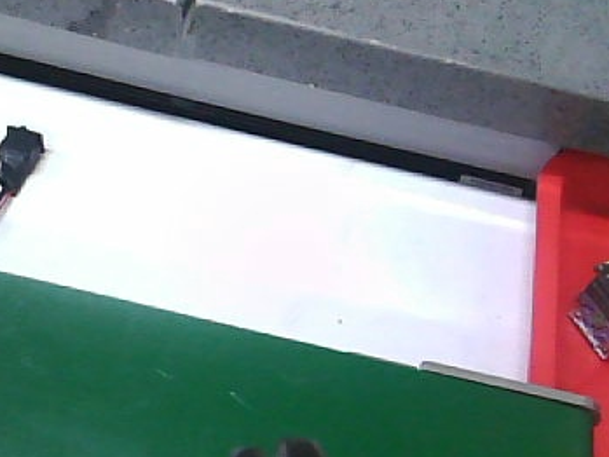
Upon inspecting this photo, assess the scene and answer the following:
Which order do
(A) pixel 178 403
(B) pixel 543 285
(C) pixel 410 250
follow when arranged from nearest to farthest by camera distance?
1. (A) pixel 178 403
2. (B) pixel 543 285
3. (C) pixel 410 250

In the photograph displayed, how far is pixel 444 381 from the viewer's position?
1.202 feet

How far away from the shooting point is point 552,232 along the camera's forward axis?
47.4 centimetres

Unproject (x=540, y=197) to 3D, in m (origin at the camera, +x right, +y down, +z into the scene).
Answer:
(0.133, -0.017, 0.491)

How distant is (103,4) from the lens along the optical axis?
0.466m

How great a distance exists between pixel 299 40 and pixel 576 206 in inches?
7.68

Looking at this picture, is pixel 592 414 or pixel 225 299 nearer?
pixel 592 414

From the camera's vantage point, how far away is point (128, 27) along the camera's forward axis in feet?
1.557

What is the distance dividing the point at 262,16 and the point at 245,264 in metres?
0.132

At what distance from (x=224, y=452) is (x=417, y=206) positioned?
0.746 ft

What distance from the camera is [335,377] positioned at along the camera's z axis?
36.2cm

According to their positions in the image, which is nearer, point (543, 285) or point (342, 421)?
point (342, 421)

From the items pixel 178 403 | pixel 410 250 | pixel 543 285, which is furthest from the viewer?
pixel 410 250

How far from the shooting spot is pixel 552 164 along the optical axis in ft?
1.637

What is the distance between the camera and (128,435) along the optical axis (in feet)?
1.099

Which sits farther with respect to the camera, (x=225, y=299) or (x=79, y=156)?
(x=79, y=156)

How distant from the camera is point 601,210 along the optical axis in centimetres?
51.8

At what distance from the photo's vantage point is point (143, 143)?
517mm

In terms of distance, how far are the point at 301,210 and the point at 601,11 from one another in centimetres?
20.1

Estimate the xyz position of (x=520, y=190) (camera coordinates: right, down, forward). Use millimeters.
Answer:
(132, -23, 531)

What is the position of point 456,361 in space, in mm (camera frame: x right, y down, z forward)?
(80, 71, 451)

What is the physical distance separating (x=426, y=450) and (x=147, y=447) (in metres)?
0.113

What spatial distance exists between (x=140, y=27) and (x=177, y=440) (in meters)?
0.241
